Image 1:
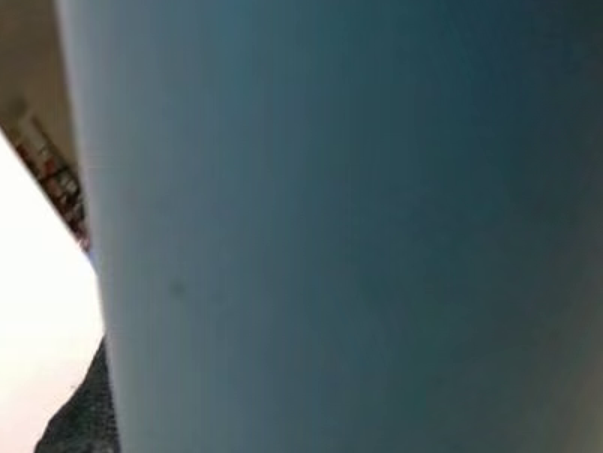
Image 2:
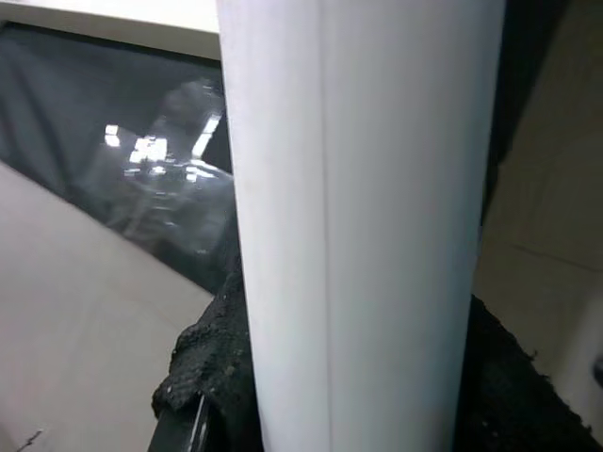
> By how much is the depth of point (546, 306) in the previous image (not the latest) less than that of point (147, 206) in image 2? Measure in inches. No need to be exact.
10 inches
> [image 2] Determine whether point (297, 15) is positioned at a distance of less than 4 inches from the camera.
Yes
